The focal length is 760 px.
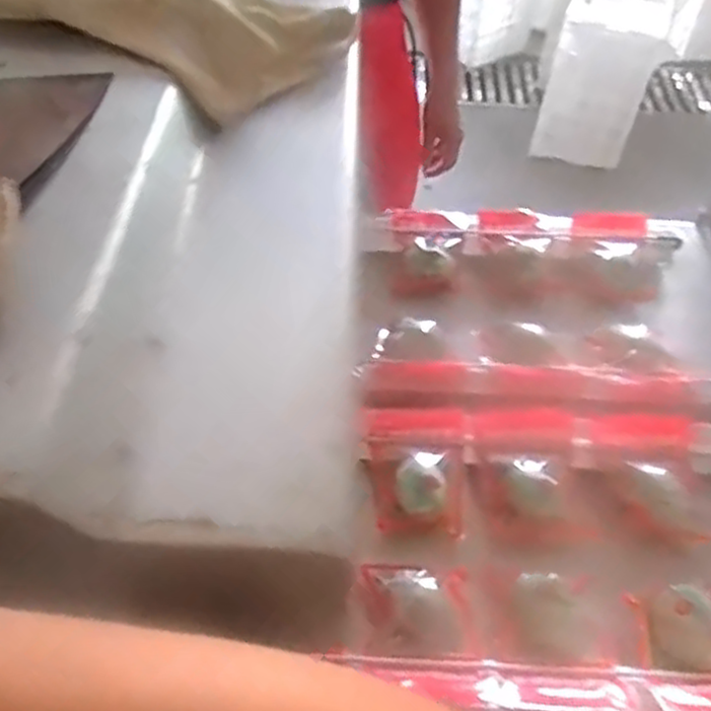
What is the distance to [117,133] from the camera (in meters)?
0.41

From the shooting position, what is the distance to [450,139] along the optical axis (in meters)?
1.20

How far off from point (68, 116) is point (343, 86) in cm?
19.4

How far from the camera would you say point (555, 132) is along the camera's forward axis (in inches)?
92.63

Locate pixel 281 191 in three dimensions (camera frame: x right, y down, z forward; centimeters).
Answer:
(-4.3, -9.5, 43.0)

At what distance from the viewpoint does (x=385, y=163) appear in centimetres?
113.0

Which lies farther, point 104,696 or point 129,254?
point 129,254

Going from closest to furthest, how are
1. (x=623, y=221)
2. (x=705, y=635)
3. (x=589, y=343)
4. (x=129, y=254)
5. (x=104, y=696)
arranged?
(x=104, y=696) → (x=129, y=254) → (x=705, y=635) → (x=589, y=343) → (x=623, y=221)

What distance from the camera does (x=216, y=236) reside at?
1.288 feet

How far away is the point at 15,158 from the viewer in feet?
1.24

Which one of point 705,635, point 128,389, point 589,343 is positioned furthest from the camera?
point 589,343

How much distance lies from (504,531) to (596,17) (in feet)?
6.20

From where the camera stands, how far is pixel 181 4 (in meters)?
0.47

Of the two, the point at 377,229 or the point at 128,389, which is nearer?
the point at 128,389

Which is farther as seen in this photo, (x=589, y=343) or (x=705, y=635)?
(x=589, y=343)

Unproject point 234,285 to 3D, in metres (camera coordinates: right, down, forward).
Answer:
(-0.062, -0.036, 0.383)

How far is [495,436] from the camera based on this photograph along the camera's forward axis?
72.1 cm

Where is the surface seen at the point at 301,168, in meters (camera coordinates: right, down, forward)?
(-0.032, -0.111, 0.445)

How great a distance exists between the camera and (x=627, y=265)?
0.90m

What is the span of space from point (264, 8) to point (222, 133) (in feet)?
0.46

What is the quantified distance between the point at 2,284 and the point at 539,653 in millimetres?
472

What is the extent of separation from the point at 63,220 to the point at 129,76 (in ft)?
0.47

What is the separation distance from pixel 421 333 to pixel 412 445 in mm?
141
